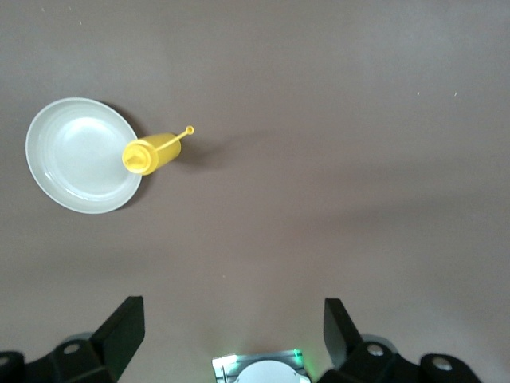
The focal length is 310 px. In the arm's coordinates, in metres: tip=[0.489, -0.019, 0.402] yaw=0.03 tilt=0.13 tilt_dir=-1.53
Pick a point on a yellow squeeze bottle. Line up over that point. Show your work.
Yellow squeeze bottle: at (147, 153)
Spot straight below the gripper: (248, 171)
Offset right in the image ≈ -0.126 m
Offset up in the image ≈ 0.052 m
Image right, in the arm's axes = (cos(yaw), sin(yaw)) = (cos(0.03), sin(0.03)) = (1.000, 0.030)
Image up, in the arm's axes = (-sin(yaw), cos(yaw)) = (-0.030, 1.000)
Move = offset right × image right + offset up × image up = -0.126 × (1.000, 0.030) + 0.052 × (-0.030, 1.000) = (-0.128, 0.048) m
New position = tip + move = (0.489, -0.019) + (-0.128, 0.048) = (0.361, 0.029) m
Distance to move = √((-0.128)² + 0.048²) = 0.137 m
Already lined up (within 0.02 m)? 0.137 ≥ 0.02, so no
